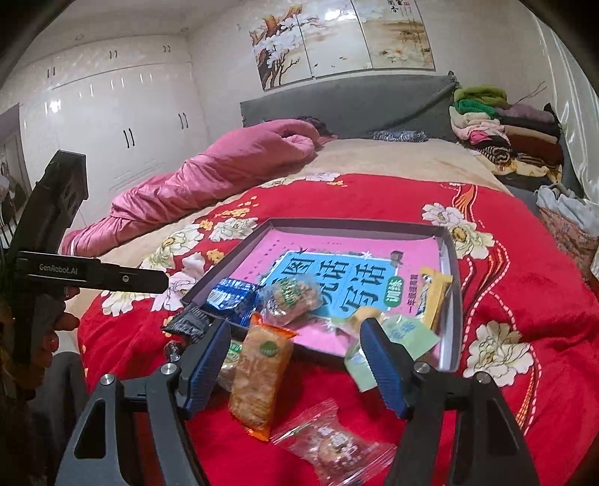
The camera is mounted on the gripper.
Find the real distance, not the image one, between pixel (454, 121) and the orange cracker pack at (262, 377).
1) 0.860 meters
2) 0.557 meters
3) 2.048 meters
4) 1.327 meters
3)
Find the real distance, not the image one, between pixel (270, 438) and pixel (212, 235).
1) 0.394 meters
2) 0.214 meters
1)
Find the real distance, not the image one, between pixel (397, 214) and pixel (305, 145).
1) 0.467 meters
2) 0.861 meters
2)
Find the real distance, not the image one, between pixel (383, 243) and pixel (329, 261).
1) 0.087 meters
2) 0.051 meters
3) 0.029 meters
1)
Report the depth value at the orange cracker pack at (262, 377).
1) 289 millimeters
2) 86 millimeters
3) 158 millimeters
3)
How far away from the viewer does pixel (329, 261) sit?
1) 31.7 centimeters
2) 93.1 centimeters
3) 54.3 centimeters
1)
